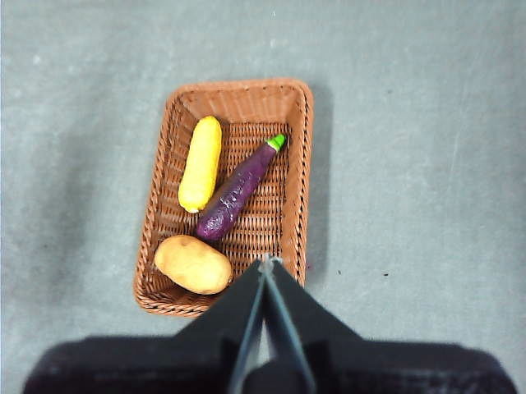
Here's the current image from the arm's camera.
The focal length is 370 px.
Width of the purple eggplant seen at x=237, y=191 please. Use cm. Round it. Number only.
3

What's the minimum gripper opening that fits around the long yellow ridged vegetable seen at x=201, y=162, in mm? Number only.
40

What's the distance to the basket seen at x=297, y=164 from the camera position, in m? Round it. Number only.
0.43

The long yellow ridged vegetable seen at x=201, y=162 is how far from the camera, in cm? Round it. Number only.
46

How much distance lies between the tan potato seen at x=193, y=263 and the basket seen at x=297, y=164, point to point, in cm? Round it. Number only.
16

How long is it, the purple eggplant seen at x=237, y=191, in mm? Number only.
147

